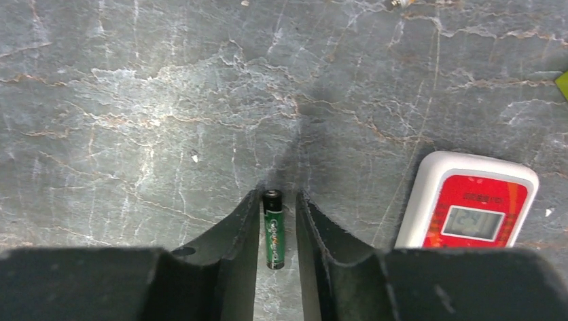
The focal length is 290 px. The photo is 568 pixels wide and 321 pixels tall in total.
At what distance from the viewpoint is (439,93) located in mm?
140

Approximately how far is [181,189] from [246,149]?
40 millimetres

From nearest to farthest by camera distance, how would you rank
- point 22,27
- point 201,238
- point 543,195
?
point 201,238 → point 22,27 → point 543,195

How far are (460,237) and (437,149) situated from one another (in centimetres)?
4.4

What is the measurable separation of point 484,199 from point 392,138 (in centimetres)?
5.1

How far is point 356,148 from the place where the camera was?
14.7cm

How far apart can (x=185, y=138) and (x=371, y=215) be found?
0.342 ft

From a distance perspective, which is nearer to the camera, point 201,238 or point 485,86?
point 201,238

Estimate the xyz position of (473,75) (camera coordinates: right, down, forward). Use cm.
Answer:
(8.9, -4.0, 13.8)

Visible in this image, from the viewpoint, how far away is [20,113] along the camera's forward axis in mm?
140

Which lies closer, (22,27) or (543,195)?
(22,27)

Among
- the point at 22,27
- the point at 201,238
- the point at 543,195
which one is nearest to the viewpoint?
the point at 201,238

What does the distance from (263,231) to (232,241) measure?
77 mm

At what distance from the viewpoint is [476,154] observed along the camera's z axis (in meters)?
0.15

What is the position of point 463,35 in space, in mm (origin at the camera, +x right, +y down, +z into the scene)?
(81, -57, 133)

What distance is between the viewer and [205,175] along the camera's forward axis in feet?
0.49

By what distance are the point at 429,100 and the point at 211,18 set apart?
107 mm

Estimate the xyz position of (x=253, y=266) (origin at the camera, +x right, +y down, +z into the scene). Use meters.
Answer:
(-0.013, 0.044, 0.121)

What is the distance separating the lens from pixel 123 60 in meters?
0.13

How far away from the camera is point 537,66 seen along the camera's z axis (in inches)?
5.40

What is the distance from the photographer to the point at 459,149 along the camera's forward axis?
0.15 metres

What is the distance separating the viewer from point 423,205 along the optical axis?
140 millimetres

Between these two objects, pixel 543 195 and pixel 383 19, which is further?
pixel 543 195
